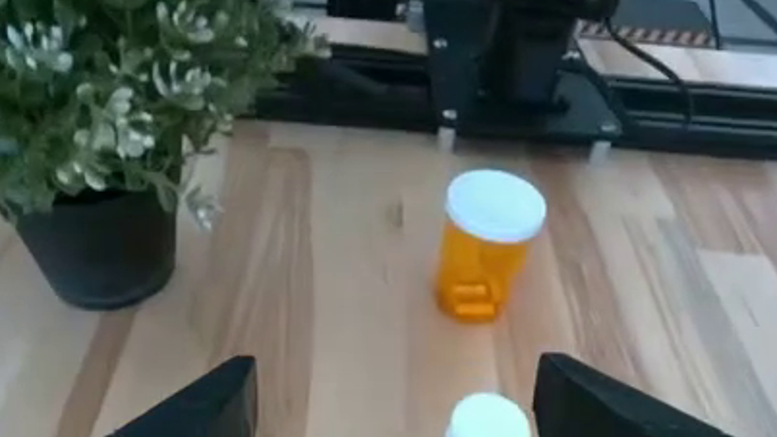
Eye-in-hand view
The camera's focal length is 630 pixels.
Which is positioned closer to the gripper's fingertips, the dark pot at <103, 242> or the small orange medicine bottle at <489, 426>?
The small orange medicine bottle
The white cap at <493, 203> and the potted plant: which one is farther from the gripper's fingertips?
The white cap
